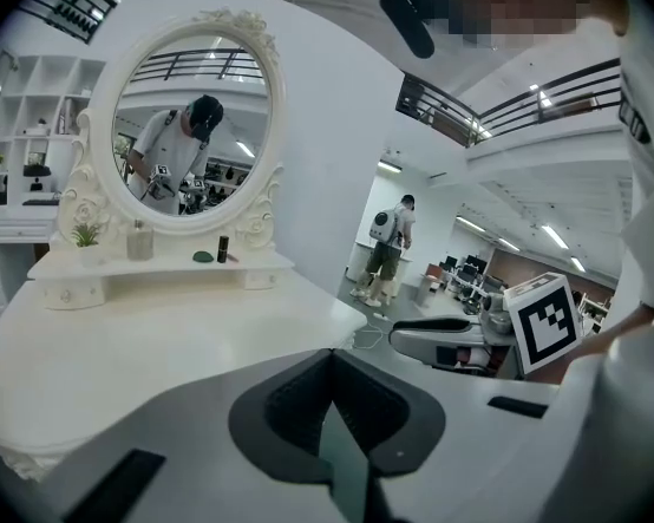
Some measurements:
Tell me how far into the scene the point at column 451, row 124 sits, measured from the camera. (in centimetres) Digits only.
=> 212.9
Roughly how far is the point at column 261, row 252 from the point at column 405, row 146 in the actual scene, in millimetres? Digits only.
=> 2909
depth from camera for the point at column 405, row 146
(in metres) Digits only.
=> 2.393
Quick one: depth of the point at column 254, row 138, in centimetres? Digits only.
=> 49.9
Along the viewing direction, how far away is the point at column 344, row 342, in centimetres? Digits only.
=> 46.2
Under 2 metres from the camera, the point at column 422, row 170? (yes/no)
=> no
